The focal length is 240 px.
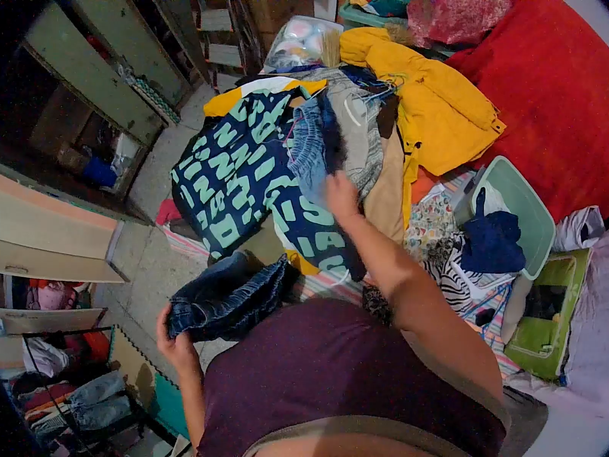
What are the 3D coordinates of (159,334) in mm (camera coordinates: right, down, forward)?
(-244, 172, 305)

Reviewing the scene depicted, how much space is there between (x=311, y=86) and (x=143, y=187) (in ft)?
6.046

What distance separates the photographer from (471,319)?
0.709 metres

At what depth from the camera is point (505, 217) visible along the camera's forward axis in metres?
0.712

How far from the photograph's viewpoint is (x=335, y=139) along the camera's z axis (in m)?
0.628

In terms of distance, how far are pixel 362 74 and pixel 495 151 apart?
0.542 metres

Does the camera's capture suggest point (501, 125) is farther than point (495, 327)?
No

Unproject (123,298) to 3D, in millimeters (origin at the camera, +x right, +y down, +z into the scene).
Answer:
(-1479, 549, 1416)

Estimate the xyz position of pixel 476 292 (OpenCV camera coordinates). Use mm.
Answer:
(651, 249, 695)

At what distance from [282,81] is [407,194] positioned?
605 millimetres

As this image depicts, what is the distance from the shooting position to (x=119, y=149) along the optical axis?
54.13 inches

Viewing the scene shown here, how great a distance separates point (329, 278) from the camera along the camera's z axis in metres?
0.798

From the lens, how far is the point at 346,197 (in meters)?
0.493

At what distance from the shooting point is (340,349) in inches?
11.20

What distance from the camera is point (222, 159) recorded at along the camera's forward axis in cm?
78.4

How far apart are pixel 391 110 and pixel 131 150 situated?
2003 millimetres

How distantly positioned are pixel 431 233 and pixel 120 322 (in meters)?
2.162

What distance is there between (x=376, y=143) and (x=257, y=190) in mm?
373

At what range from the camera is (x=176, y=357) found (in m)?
0.300
